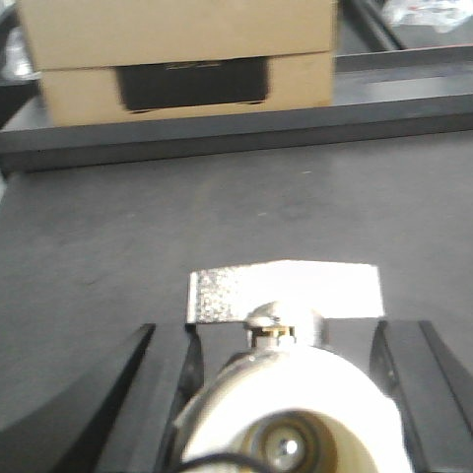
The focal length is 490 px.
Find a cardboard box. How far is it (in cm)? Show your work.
Location: (115, 59)
Endpoints: (34, 62), (332, 62)
Span in the image = 332 - 34 = 298 px
True span ~ 44.9 cm
Distance = focal length * true span / span in the image = 490 * 44.9 / 298 = 73.8 cm
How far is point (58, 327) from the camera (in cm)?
59.7
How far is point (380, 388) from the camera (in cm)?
10.3
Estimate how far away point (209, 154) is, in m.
0.874
